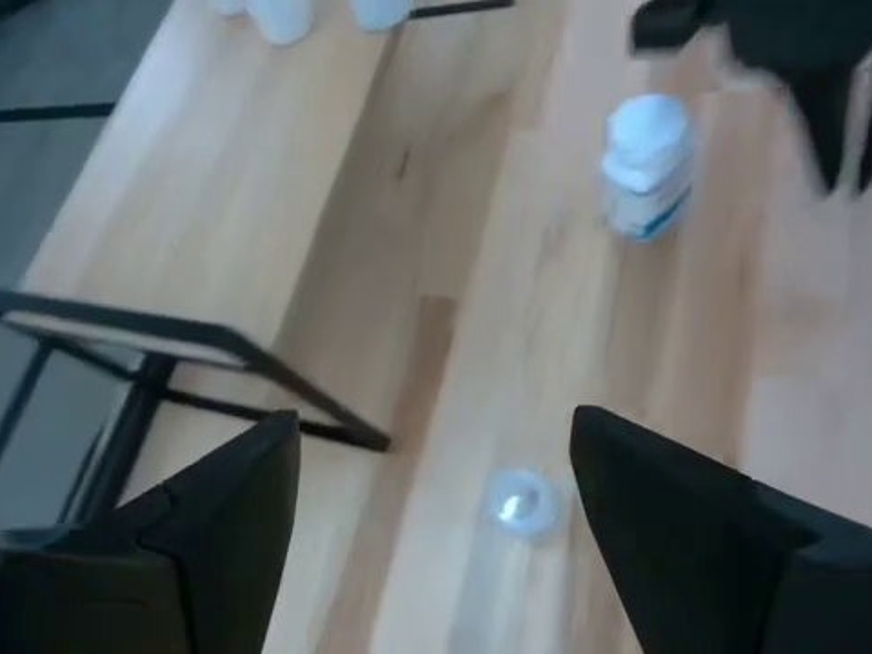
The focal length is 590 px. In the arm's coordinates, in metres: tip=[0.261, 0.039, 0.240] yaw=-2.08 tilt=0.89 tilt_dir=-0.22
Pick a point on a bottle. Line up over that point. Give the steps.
Bottle: at (647, 166)
Spot straight below the gripper: (558, 572)
Gap right in the picture ≈ 0.084 m
Gap up in the picture ≈ 0.199 m
Picture right, in the arm's axes = (cos(yaw), sin(yaw)) = (cos(-2.08), sin(-2.08)) = (-0.487, -0.873)
Picture up, in the arm's axes = (-sin(yaw), cos(yaw)) = (0.873, -0.487)
Move = gap right × picture right + gap up × picture up = 0.084 × (-0.487, -0.873) + 0.199 × (0.873, -0.487) = (0.133, -0.170) m
New position = tip + move = (0.261, 0.039) + (0.133, -0.170) = (0.394, -0.131) m
Length of the move = √(0.133² + (-0.170)²) = 0.216 m
Lined up before the move (within 0.02 m)? 0.216 ≥ 0.02, so no
